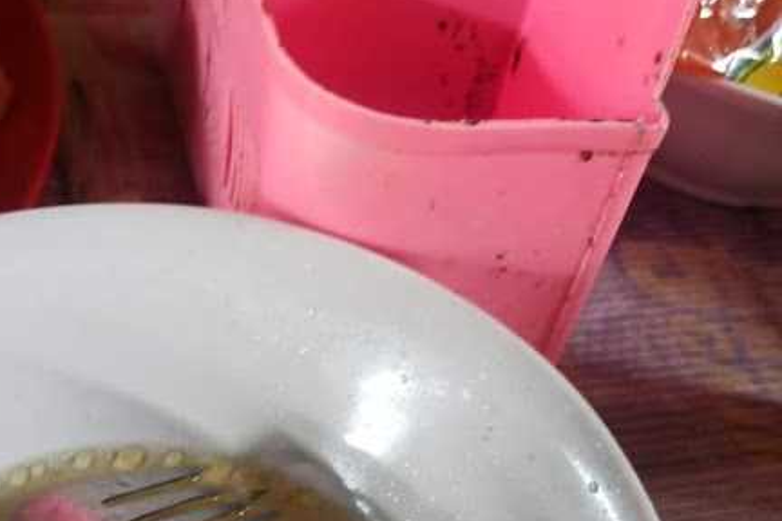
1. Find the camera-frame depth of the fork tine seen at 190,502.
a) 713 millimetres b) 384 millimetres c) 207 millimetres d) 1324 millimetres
b
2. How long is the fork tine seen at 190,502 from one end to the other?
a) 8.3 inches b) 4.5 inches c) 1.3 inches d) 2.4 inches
c
